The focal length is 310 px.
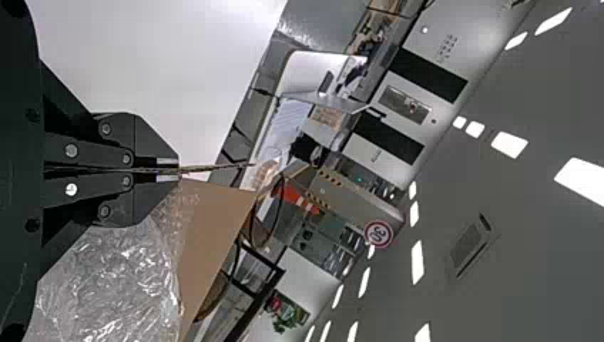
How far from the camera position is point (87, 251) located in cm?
19.7

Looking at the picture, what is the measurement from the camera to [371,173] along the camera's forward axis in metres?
8.747

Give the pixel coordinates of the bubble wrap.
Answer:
(106, 284)
